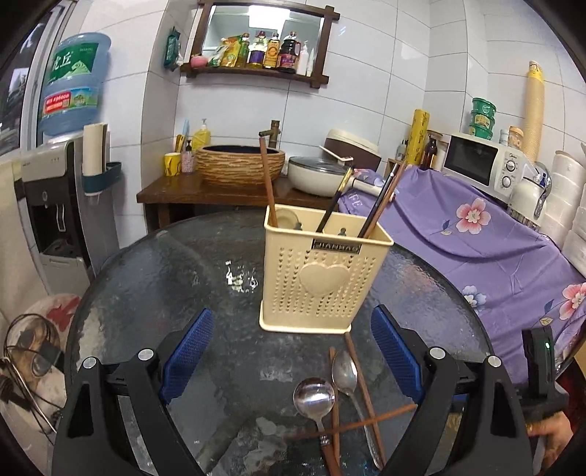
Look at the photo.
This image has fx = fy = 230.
Operator: The spot at 354,111 — depth?
Robot: 43.0 in, roughly.
Operator: At which pixel can you see the woven basin, and how far away, in inches? Answer "n/a" if you can't see it.
Robot: 238,165, 29.5 in
Operator: I need to know if the spot at 353,138 is closer than 20 in to the camera. Yes or no?
Robot: no
Operator: Find the purple flowered cloth and give the pixel. Answer "n/a" if you can't see it.
Robot: 476,238
Operator: Please tell me the depth of the pot near 319,176 as seen from the camera. Answer "n/a" if you can't see it.
Robot: Somewhere near 31.8 in.
Operator: Locate a cream perforated utensil holder with one point. Answer "n/a" if you can't see it.
Robot: 324,278
